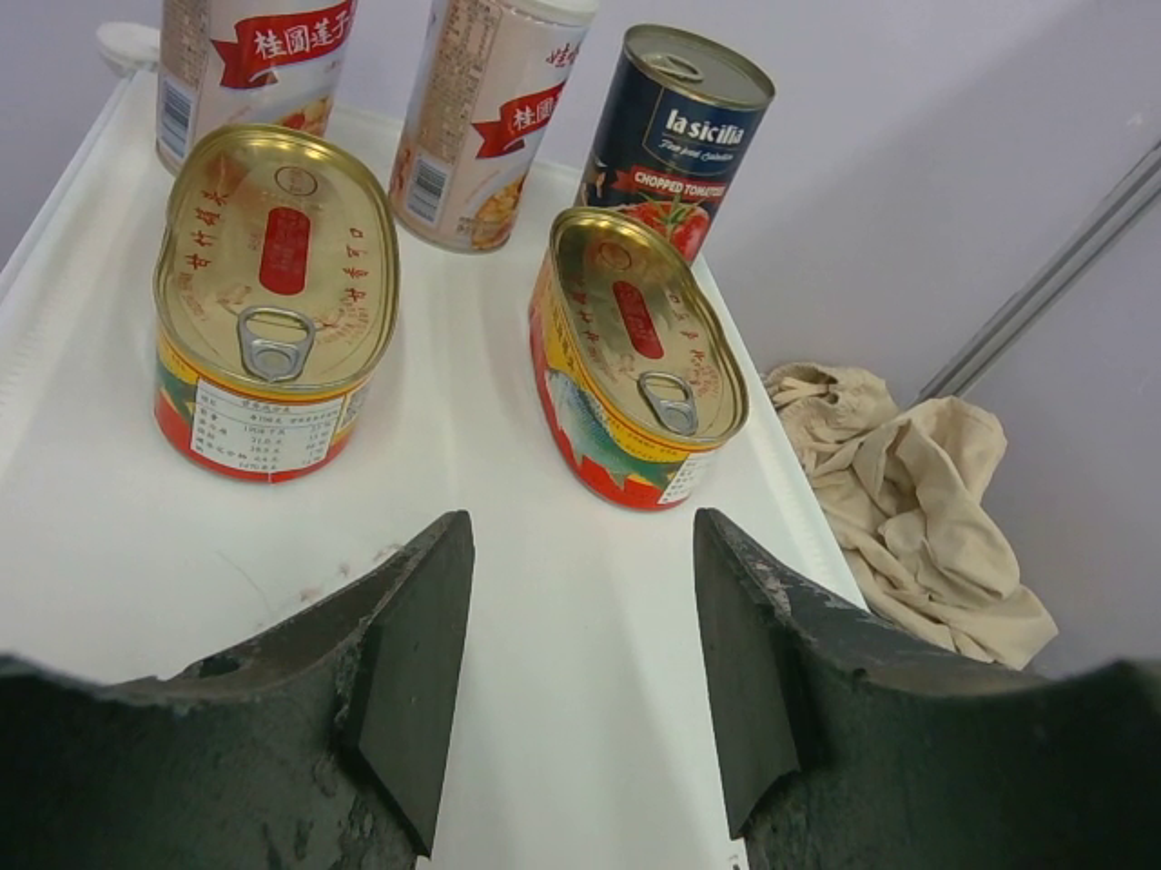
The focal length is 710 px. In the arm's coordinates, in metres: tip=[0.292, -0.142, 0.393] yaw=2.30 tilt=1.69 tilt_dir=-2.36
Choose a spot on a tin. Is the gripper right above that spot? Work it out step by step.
Tin: at (276, 280)
Spot straight below the gripper: (481, 688)
Offset right in the image: about -0.089 m
Offset up in the image: about 0.101 m
Image right, in the arm's axes = (cos(yaw), sin(yaw)) = (cos(2.30), sin(2.30)) = (-0.666, 0.746)
Image up, in the arm's axes = (-sin(yaw), cos(yaw)) = (-0.746, -0.666)
Move = offset right * image right + offset up * image up = -0.089 * (-0.666, 0.746) + 0.101 * (-0.746, -0.666) = (-0.016, -0.134) m
Goal = tip + move = (0.292, -0.142) + (-0.016, -0.134) = (0.276, -0.276) m
Length of the move = sqrt((-0.016)^2 + (-0.134)^2) = 0.135 m
Lined up (within 0.02 m)? 0.135 >= 0.02, so no
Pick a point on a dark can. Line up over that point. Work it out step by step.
Dark can: at (686, 100)
Spot straight below the gripper: (481, 688)
Offset right in the image: about 0.038 m
Offset up in the image: about 0.225 m
Image right, in the arm's axes = (cos(yaw), sin(yaw)) = (cos(2.30), sin(2.30)) = (-0.666, 0.746)
Image up, in the arm's axes = (-sin(yaw), cos(yaw)) = (-0.746, -0.666)
Move = offset right * image right + offset up * image up = 0.038 * (-0.666, 0.746) + 0.225 * (-0.746, -0.666) = (-0.193, -0.122) m
Goal = tip + move = (0.292, -0.142) + (-0.193, -0.122) = (0.099, -0.264) m
Length of the move = sqrt((-0.193)^2 + (-0.122)^2) = 0.228 m
Already lined up (within 0.02 m)? 0.228 >= 0.02, so no
